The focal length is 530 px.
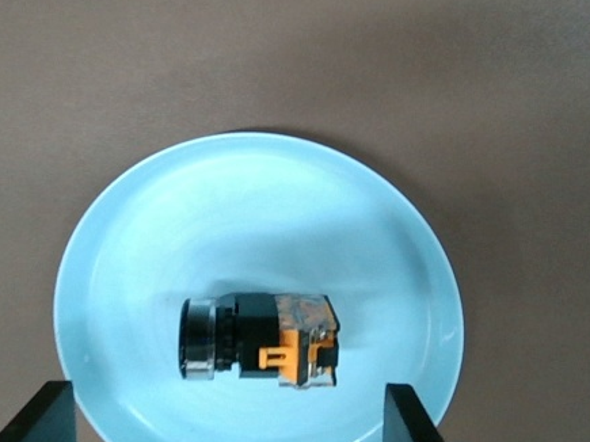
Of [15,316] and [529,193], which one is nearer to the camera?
[529,193]

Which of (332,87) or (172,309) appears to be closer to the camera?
(332,87)

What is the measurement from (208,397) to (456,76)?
0.620 ft

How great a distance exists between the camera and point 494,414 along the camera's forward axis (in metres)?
0.26

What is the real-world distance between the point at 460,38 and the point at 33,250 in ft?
0.72

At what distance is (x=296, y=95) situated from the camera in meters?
0.23

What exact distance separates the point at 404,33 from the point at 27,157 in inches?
7.05

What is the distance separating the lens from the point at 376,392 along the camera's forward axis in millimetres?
254

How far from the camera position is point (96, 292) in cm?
24.5

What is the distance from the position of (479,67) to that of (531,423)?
0.17 metres

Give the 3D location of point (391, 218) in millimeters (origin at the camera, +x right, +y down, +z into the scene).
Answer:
(40, -1, 226)

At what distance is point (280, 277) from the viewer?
0.798 ft

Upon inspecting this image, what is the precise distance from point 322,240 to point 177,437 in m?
0.13

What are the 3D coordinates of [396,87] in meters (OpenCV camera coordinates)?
(0.043, -0.057, 0.224)

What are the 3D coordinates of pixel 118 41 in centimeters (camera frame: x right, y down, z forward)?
(-7.8, -7.9, 22.5)

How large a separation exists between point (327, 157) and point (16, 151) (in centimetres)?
14.6

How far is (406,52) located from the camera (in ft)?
0.72

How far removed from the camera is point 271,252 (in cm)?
24.0

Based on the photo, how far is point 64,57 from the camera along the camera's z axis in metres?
0.23

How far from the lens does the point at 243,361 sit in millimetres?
215

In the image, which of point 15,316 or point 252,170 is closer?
point 252,170
